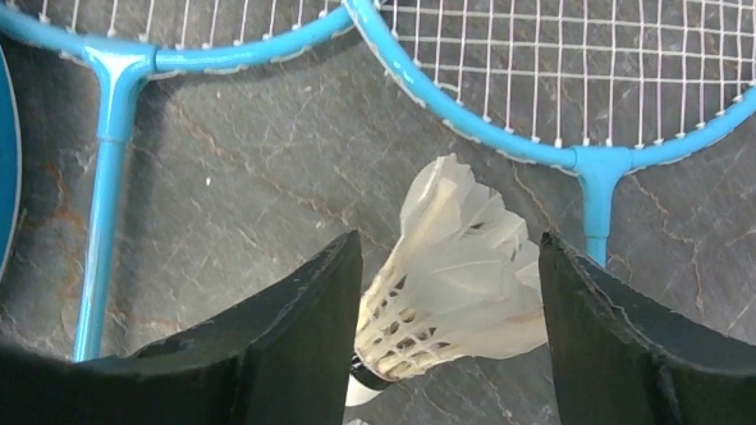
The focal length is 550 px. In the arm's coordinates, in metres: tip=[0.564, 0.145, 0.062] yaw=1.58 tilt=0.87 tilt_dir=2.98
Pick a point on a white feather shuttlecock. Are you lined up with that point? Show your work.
White feather shuttlecock: at (453, 295)
Spot straight below the gripper: (450, 243)
Gap right in the picture ≈ 0.001 m
Gap up in the picture ≈ -0.013 m
Picture right, in the arm's axes = (cos(yaw), sin(yaw)) = (cos(1.58), sin(1.58)) = (-0.009, 1.000)
Picture up, in the arm's axes = (-sin(yaw), cos(yaw)) = (-1.000, -0.009)
Move = gap right · picture right + gap up · picture up = 0.001 · (-0.009, 1.000) + (-0.013) · (-1.000, -0.009) = (0.013, 0.001) m
Goal = tip + move = (0.564, 0.145) + (0.013, 0.001) = (0.577, 0.146) m
Length of the move = √(0.013² + 0.001²) = 0.013 m
Lined up (within 0.02 m)? 0.013 < 0.02, so yes
